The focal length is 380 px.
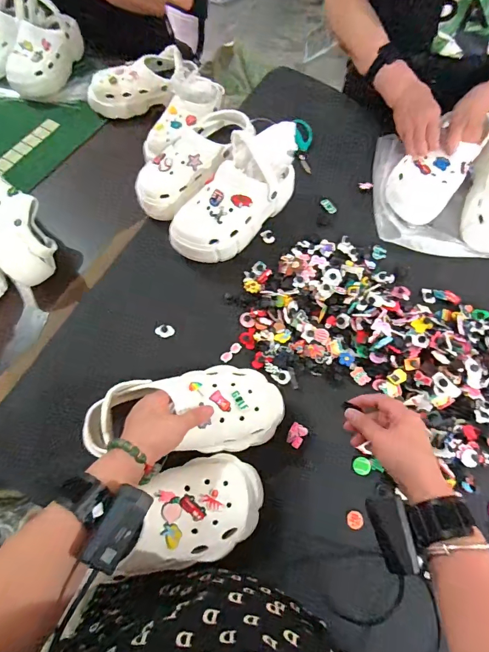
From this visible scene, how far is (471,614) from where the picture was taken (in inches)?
13.24

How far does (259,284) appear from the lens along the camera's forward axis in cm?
65.6

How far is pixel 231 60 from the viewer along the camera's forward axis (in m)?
1.151

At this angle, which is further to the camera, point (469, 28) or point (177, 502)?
point (469, 28)

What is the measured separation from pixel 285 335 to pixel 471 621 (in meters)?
0.396

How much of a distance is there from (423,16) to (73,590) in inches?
36.48

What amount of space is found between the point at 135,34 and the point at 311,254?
0.937m

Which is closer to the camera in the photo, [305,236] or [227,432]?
[227,432]

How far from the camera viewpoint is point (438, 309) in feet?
2.132

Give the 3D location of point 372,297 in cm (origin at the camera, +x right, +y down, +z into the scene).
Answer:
(20.8, -4.7, 62.1)

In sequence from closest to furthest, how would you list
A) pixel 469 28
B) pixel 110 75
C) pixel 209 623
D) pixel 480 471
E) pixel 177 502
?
pixel 209 623 < pixel 177 502 < pixel 480 471 < pixel 469 28 < pixel 110 75

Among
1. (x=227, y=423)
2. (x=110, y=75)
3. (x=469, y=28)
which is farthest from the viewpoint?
(x=110, y=75)

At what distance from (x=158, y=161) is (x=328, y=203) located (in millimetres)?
322

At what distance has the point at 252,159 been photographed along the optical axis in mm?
631

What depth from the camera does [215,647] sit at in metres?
0.293

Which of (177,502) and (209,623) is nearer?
(209,623)

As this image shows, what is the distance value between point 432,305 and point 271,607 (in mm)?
517

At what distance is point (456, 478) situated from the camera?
1.808ft

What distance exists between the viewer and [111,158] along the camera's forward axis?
99.5cm

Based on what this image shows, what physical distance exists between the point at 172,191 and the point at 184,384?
1.129 ft

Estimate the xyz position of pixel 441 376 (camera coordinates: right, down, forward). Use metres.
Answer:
(0.287, 0.073, 0.561)

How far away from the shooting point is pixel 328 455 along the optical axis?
565 millimetres

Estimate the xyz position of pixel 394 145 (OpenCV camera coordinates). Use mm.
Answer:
(290, -349, 741)
